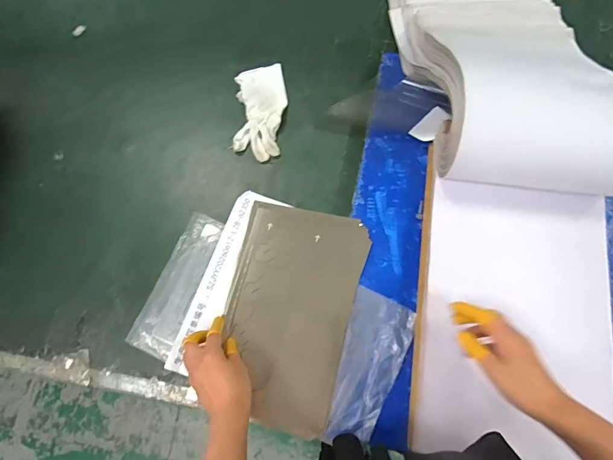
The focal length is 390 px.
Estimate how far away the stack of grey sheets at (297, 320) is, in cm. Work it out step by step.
Edges: (315, 211), (262, 424)
Actual size ≈ 32.9 cm
Size in pixels = √((315 − 262)² + (424 − 211)²) = 219 px
Distance from the camera = focal length × actual size ÷ size in pixels = 390 × 32.9 ÷ 219 = 58.6 cm
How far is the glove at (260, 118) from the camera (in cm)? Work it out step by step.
Edges: (263, 66), (259, 162)
Actual size ≈ 16.5 cm
Size in pixels = √((263 − 259)² + (162 − 66)²) = 96 px
Distance from the camera = focal length × actual size ÷ size in pixels = 390 × 16.5 ÷ 96 = 67.0 cm
